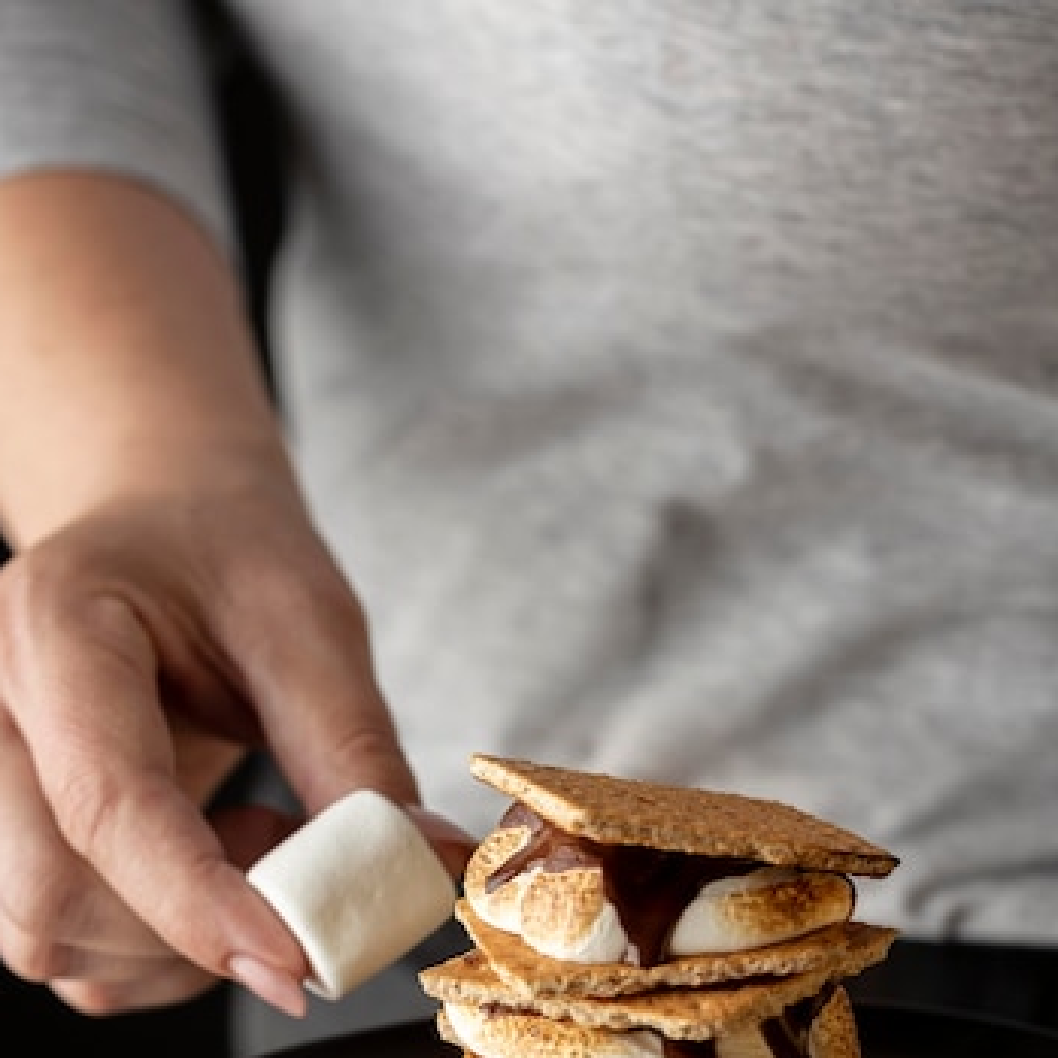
how long is the thing, the toasted marshmallow @ (601, 926)
Options: 3.0cm | 5.7cm
5.7cm
The marshmallow @ (356, 889) is how far from the graham cracker @ (680, 816)?
Options: 54.8cm | 6.5cm | 26.9cm | 13.2cm
6.5cm
will need to grip the marshmallow @ (356, 889), how wide is it
Options: 1.7cm | 2.8cm
2.8cm
What's the range from the camera to the marshmallow @ (356, 889)?
Options: 58.0cm | 97.9cm
58.0cm
